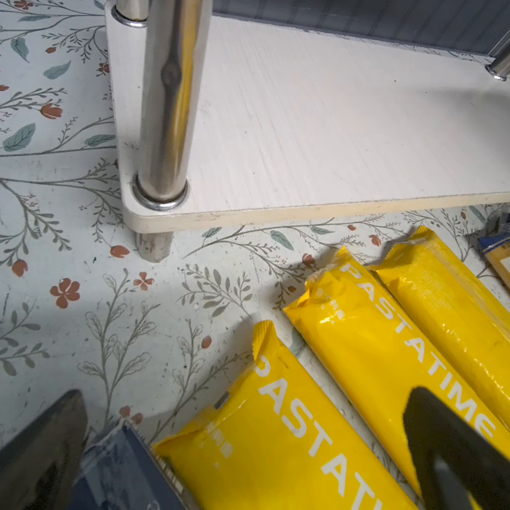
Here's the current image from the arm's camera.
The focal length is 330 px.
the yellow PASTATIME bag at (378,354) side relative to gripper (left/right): right
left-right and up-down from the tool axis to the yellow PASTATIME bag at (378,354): 8.6 centimeters to the right, 7.5 centimeters down
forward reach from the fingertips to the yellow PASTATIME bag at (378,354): 8.6 centimeters
